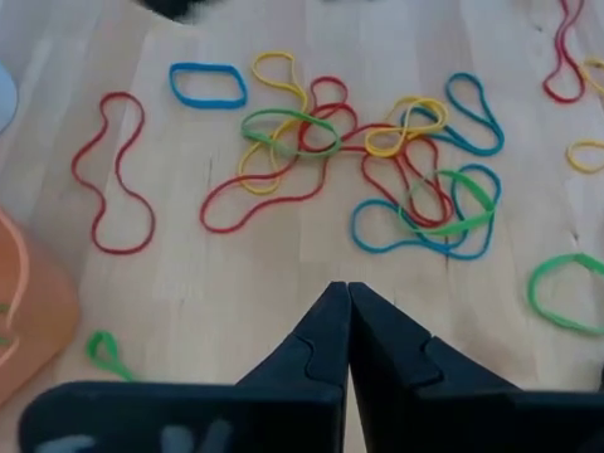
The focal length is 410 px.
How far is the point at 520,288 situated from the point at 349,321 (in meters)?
0.220

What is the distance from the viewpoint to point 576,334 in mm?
246

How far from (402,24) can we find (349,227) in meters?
0.207

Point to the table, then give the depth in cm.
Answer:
[394, 164], 29.8 cm

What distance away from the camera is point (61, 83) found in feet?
1.091

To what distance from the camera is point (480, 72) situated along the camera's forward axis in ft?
1.110

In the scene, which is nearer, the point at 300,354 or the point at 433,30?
the point at 300,354

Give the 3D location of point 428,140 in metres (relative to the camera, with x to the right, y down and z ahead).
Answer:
(0.094, -0.064, 0.306)

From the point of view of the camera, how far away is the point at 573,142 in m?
0.307

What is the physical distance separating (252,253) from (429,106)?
0.180 metres

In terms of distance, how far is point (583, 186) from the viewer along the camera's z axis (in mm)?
291

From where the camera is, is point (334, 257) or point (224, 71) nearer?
point (334, 257)

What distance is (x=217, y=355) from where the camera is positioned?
24.0 cm

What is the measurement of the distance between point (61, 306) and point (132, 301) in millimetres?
43

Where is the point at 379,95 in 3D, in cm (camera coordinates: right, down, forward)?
(6.2, -10.5, 32.7)

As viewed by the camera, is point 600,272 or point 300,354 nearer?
point 300,354

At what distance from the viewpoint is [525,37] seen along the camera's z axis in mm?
356

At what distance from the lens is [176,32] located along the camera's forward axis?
35.8 cm
